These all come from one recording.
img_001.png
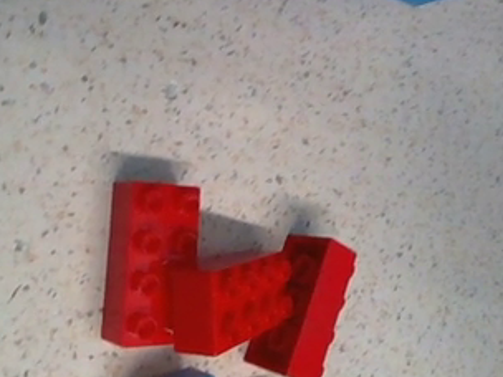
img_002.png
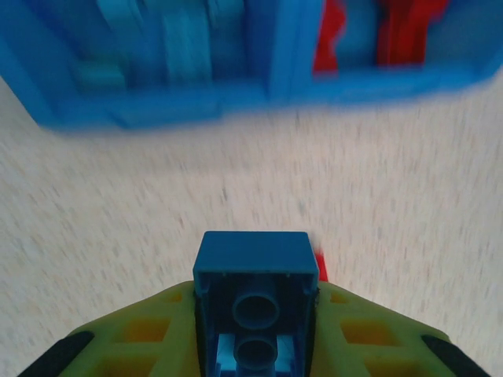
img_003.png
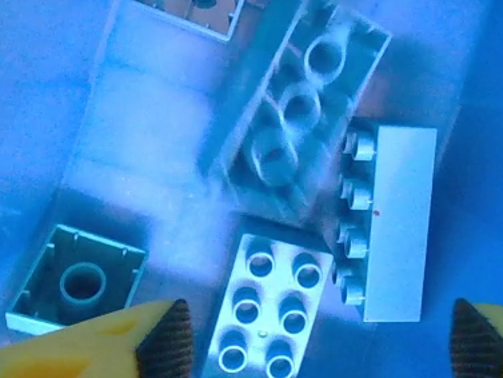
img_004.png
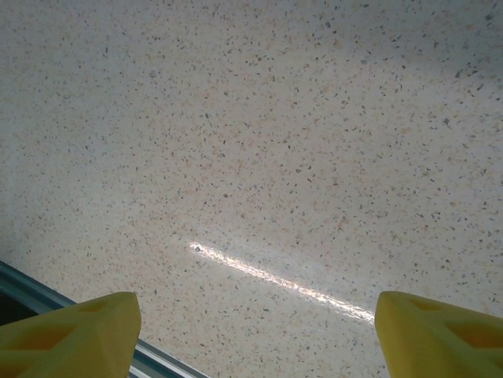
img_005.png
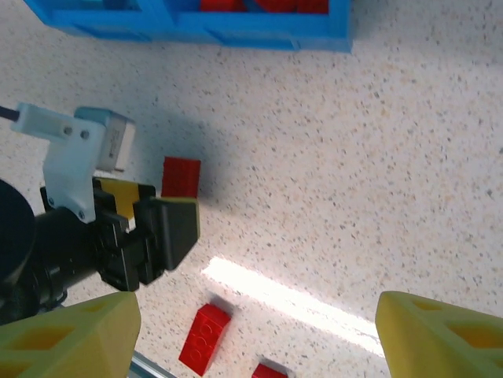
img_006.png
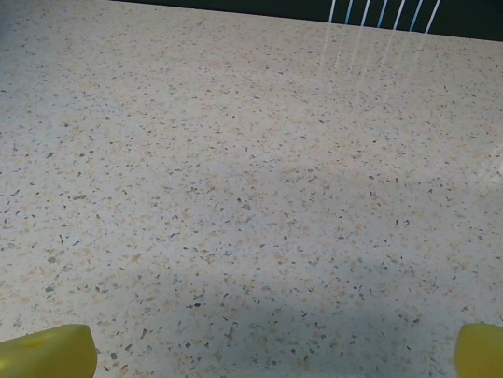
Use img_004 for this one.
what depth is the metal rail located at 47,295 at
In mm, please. 397
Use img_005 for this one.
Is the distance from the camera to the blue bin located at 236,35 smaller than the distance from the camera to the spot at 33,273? No.
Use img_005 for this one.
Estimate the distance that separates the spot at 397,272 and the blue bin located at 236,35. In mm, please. 236
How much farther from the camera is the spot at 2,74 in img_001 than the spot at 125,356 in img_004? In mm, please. 159
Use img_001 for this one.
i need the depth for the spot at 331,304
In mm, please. 300
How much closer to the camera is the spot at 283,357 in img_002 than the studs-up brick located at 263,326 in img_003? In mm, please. 89
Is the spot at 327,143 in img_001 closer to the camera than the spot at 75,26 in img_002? No.
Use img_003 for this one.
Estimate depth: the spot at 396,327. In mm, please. 184
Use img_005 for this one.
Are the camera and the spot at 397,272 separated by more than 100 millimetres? Yes.
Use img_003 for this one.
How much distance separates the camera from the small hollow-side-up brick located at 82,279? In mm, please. 176
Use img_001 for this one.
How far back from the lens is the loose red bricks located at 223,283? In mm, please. 253
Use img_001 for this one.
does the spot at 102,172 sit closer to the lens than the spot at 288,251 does Yes.
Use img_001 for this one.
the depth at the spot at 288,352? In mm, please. 290
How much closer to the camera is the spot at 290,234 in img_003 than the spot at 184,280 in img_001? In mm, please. 75
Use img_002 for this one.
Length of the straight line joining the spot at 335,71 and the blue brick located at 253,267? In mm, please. 194
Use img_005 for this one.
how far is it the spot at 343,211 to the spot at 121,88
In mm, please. 279
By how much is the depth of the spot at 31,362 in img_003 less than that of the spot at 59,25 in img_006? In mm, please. 300
